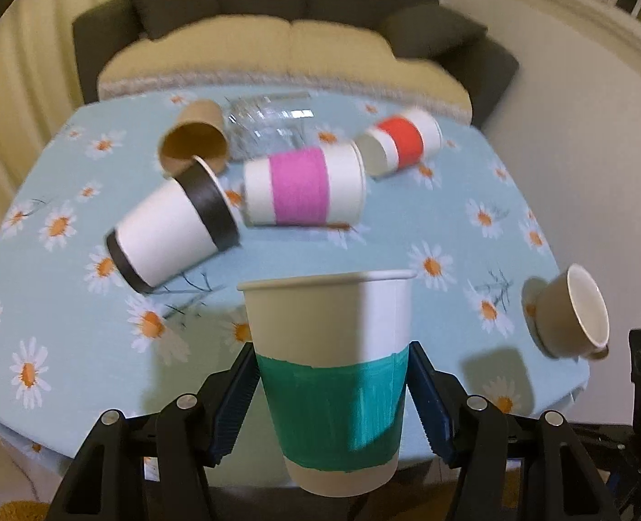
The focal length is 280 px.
The distance between the lens and the point at (517, 148) is 65.1 centimeters.
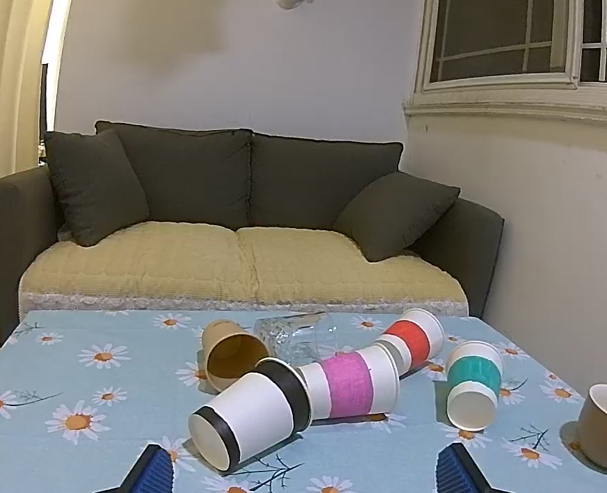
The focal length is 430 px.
The distance between the lens and the point at (252, 65) is 152.4 centimeters.
